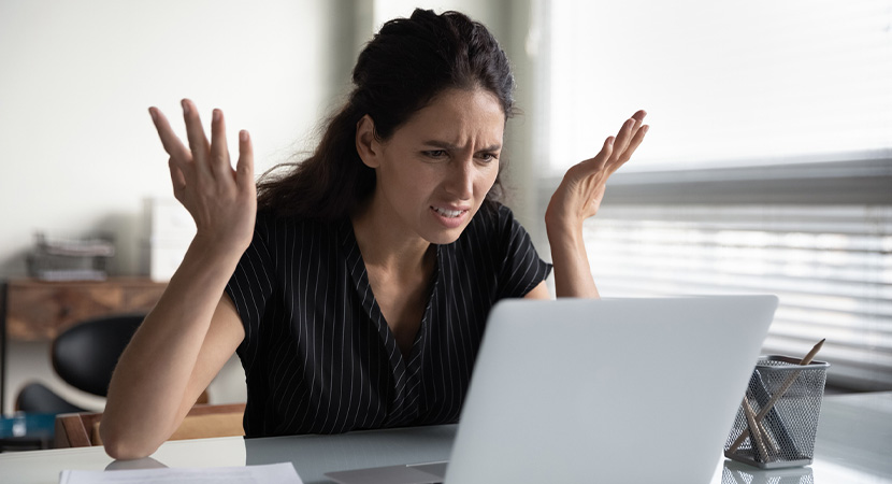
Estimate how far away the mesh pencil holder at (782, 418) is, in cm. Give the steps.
Edge pixels: (786, 356), (766, 469)
Physical size across the line of sight: about 13.1 cm
Apparent size = sqrt((786 - 766)^2 + (469 - 356)^2) = 115 px
Focal length: about 870 px
Distance from the camera = focal length * physical size / apparent size = 870 * 13.1 / 115 = 99.1 cm
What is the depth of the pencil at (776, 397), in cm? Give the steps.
Edge pixels: (824, 339), (761, 450)
Physical size across the line of sight: about 14.5 cm
Apparent size = sqrt((824 - 761)^2 + (450 - 339)^2) = 128 px
Distance from the camera = focal length * physical size / apparent size = 870 * 14.5 / 128 = 98.6 cm
